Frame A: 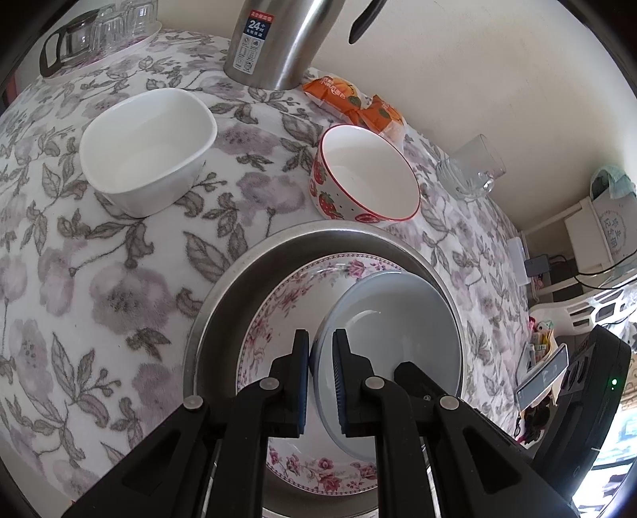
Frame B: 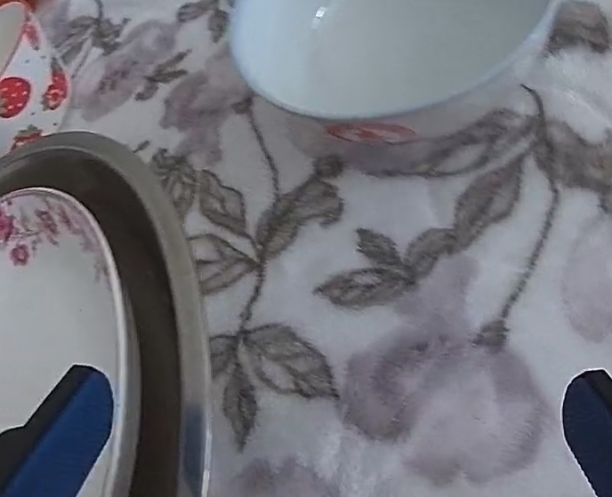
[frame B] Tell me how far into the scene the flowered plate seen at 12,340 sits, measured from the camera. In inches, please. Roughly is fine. 8
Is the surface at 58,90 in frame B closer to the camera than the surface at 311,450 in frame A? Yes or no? No.
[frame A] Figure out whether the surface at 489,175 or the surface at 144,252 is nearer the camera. surface at 144,252
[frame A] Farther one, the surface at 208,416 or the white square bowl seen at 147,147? white square bowl seen at 147,147
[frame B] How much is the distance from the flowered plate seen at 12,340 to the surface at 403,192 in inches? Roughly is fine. 7
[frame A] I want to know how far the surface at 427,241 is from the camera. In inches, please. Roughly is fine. 12
